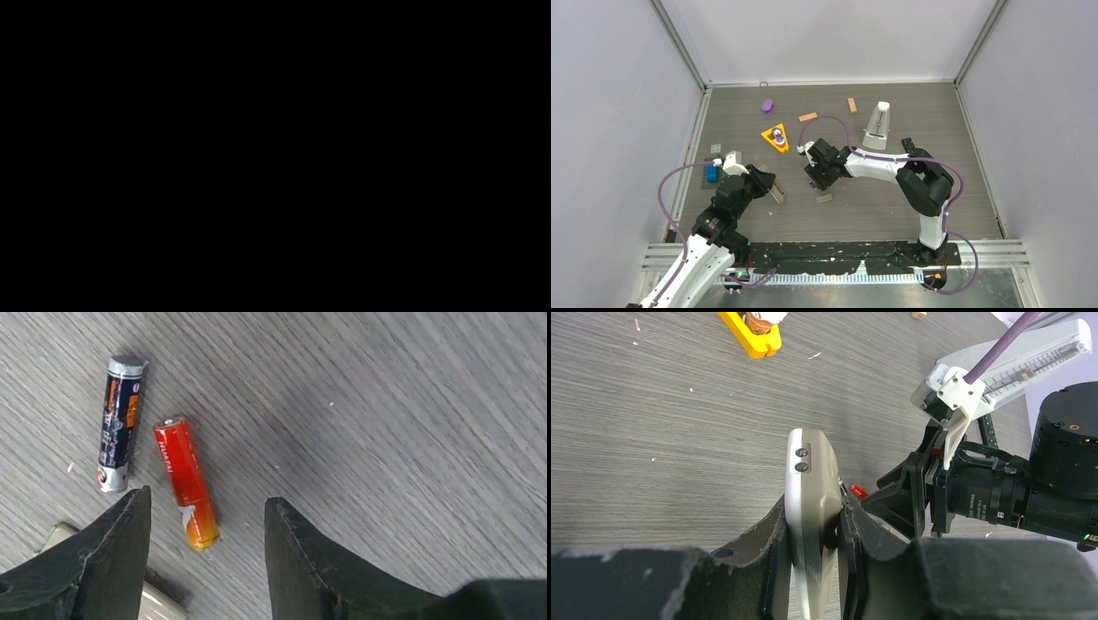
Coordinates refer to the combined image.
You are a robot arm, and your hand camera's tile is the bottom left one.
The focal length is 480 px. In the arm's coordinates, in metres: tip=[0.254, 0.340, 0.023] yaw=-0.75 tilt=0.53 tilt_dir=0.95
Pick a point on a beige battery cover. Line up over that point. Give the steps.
Beige battery cover: at (161, 617)
Going straight down, the gripper lands at: (205, 498)
Gap right in the image ≈ -0.016 m
Gap up in the image ≈ -0.045 m
Image right, in the arm's axes = (cos(yaw), sin(yaw)) = (cos(-0.75), sin(-0.75)) = (0.732, -0.682)
Image up, in the arm's axes = (-sin(yaw), cos(yaw)) = (0.682, 0.732)
Move = gap right · image right + gap up · image up = -0.016 · (0.732, -0.682) + (-0.045) · (0.682, 0.732) = (-0.042, -0.022) m
Goal = tip + move = (0.254, 0.340) + (-0.042, -0.022) = (0.212, 0.318) m
Distance to move = √((-0.042)² + (-0.022)²) = 0.047 m
Lined up before moving (within 0.02 m)? 0.047 ≥ 0.02, so no
